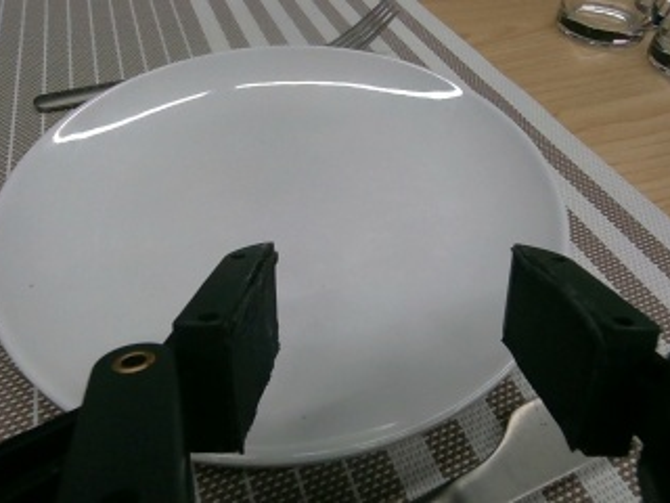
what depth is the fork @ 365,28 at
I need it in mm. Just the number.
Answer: 280
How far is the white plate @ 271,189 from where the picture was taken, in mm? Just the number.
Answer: 185
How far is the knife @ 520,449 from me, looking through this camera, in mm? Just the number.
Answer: 123
